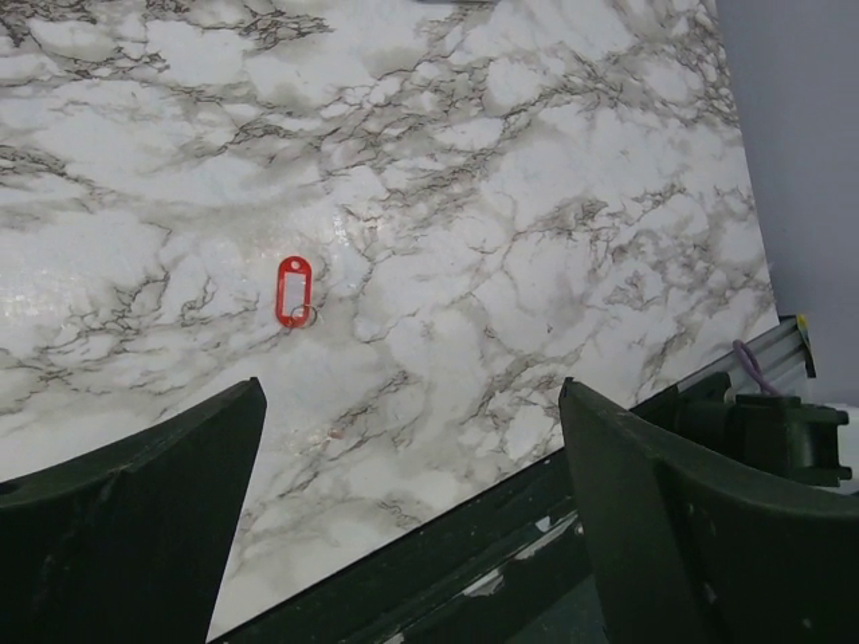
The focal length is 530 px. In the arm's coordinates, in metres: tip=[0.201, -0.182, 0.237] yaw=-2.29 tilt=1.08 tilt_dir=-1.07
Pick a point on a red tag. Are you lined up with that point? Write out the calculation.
Red tag: at (293, 271)
Where the gripper would land if it went straight down: (238, 387)
Offset right in the image ≈ 0.033 m
Offset up in the image ≈ 0.078 m
Image right, in the arm's axes = (cos(yaw), sin(yaw)) = (cos(-2.29), sin(-2.29)) = (-0.659, -0.752)
Image up, in the arm's axes = (-sin(yaw), cos(yaw)) = (0.752, -0.659)
Move = offset right * image right + offset up * image up = 0.033 * (-0.659, -0.752) + 0.078 * (0.752, -0.659) = (0.037, -0.076) m
Target = tip + move = (0.201, -0.182) + (0.037, -0.076) = (0.238, -0.258) m
Length of the move = sqrt(0.037^2 + (-0.076)^2) = 0.085 m
Lined up (within 0.02 m)? 0.085 >= 0.02, so no
